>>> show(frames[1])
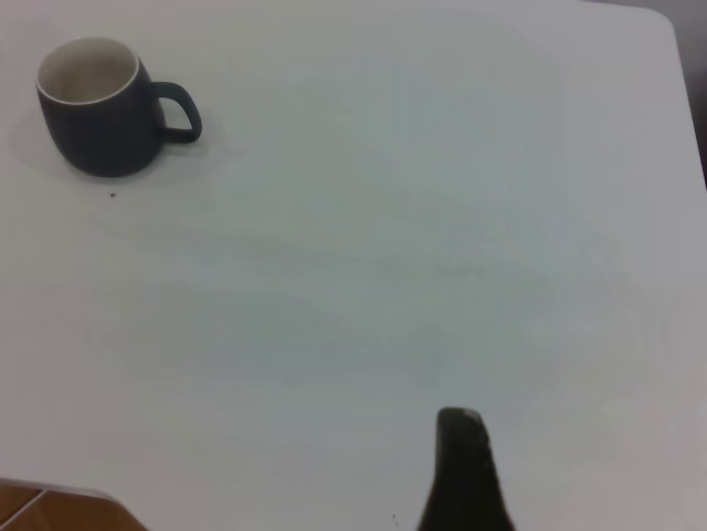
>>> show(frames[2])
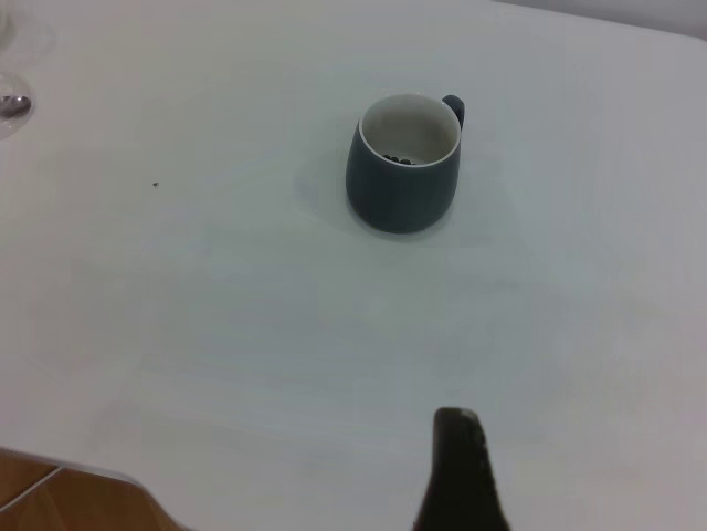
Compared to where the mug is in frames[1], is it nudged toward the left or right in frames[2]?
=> Right.
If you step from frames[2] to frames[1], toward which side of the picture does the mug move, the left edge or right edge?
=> Left edge.
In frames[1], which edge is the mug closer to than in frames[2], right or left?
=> Left.
